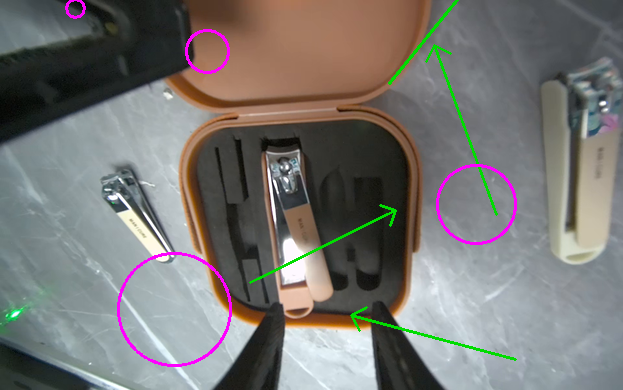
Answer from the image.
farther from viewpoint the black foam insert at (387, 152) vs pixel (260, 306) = Pixel (260, 306)
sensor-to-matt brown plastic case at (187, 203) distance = 12 cm
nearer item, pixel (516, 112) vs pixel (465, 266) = Pixel (516, 112)
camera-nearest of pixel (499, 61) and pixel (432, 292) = Pixel (499, 61)
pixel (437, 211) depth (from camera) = 11 cm
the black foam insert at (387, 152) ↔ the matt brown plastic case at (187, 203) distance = 10 cm
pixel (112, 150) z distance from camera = 12 cm
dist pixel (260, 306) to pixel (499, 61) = 17 cm
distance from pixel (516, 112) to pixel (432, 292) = 10 cm
